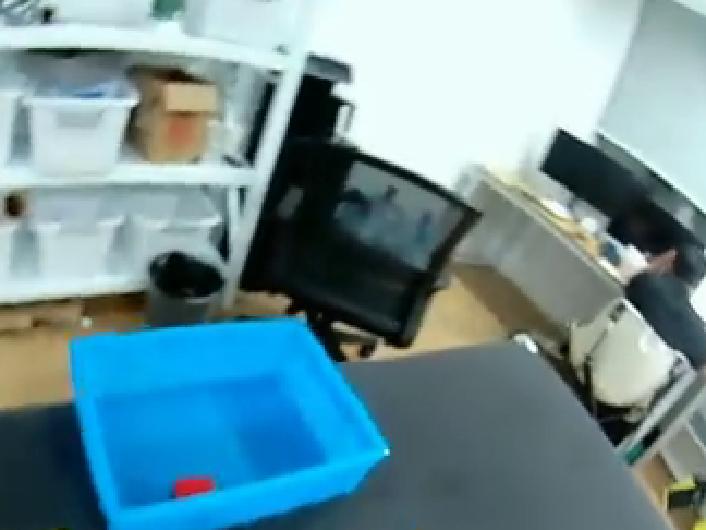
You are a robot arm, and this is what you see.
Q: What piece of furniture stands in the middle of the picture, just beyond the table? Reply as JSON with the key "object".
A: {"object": "black office chair"}
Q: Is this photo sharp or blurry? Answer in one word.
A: Blurry
Q: Of the spot at pixel column 558, row 341 and the spot at pixel column 273, row 33, which has the smaller depth?
A: The spot at pixel column 273, row 33.
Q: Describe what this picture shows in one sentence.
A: A tilted view of an office or lab room shows a blue bin holding a small red object on a dark table, with storage shelves, a black mesh chair and a person seated at a desk in the background.
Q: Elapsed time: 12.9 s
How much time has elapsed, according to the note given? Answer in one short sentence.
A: The elapsed time is 12.9 seconds.
Q: Tell which is farther away: the box at column 221, row 435 or the spot at pixel column 402, row 49.
A: The spot at pixel column 402, row 49.
Q: distance from camera to the spot at pixel column 563, row 317? A rough figure will do.
A: 3.0 meters.
